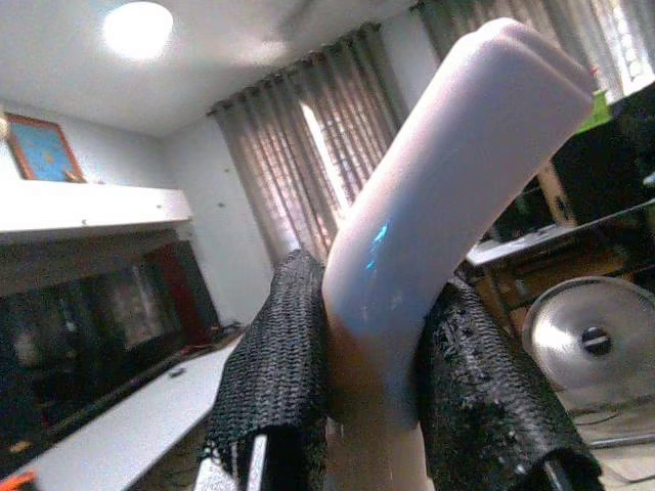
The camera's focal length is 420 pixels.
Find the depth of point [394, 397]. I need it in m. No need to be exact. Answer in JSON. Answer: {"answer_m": 0.07}
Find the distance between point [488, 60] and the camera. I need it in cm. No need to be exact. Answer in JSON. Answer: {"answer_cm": 6}
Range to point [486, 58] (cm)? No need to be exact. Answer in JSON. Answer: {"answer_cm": 6}
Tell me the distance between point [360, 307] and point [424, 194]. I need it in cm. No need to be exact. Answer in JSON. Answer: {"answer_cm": 2}
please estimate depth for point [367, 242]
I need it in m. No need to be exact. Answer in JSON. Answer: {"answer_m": 0.07}
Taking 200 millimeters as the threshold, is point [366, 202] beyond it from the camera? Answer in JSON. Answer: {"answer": false}
